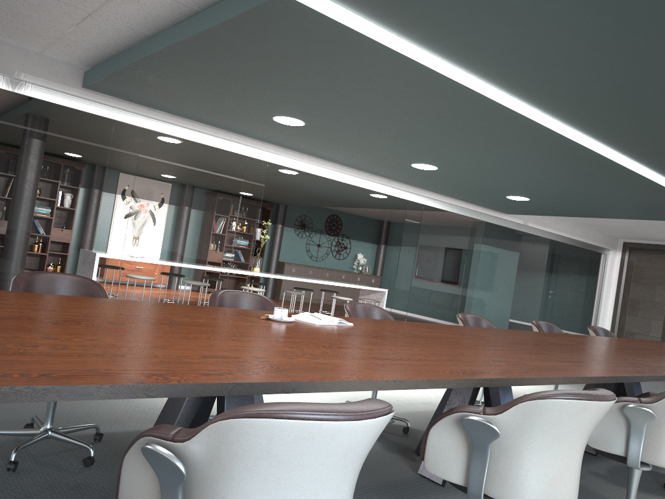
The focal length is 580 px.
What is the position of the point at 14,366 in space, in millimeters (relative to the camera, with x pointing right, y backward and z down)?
(-643, -1165, 237)

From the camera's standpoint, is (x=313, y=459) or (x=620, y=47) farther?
(x=620, y=47)

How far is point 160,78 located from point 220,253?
197 cm

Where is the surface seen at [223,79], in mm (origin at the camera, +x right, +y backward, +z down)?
(-686, -3610, -1065)

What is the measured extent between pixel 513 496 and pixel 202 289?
4070 mm

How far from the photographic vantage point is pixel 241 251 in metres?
5.56

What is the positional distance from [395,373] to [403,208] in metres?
7.78

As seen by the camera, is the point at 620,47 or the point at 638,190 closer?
the point at 620,47

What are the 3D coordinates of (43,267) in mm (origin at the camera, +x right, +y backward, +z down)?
(-2236, -4461, 138)

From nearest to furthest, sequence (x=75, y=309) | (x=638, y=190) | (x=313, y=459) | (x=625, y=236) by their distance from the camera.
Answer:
(x=313, y=459) < (x=75, y=309) < (x=638, y=190) < (x=625, y=236)

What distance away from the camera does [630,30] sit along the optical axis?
2.14m

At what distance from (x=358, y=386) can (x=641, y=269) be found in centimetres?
991

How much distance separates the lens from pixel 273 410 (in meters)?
0.98

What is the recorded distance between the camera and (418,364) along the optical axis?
2.02m

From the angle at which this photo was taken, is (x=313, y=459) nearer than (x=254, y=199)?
Yes

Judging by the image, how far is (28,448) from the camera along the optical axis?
8.27 ft

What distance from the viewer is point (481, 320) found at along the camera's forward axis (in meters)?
4.74

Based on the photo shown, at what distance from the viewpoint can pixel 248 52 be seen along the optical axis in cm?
303

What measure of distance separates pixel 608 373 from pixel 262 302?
6.00 feet

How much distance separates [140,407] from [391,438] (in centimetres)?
151

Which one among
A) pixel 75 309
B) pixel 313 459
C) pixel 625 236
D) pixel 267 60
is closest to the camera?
pixel 313 459

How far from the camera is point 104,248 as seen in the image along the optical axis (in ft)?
15.6

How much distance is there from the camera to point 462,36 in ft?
7.93
